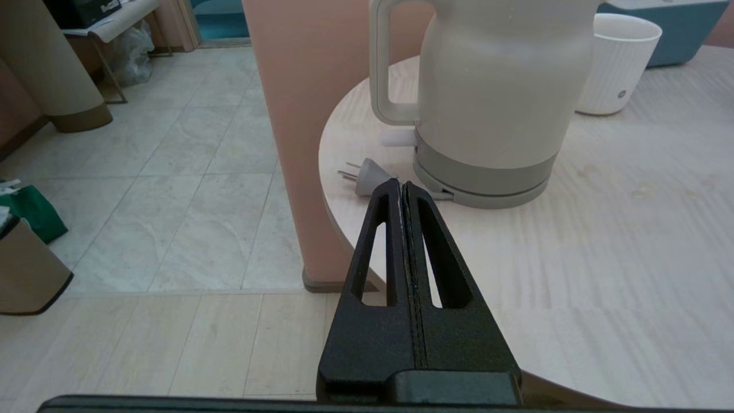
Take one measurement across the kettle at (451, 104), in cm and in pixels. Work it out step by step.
Real size ≈ 17.1 cm
Edges: (372, 104), (576, 104)
Size in the image = 576 − 372 = 204 px
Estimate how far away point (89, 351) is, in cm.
107.7
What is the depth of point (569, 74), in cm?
28.0
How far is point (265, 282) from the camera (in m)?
1.233
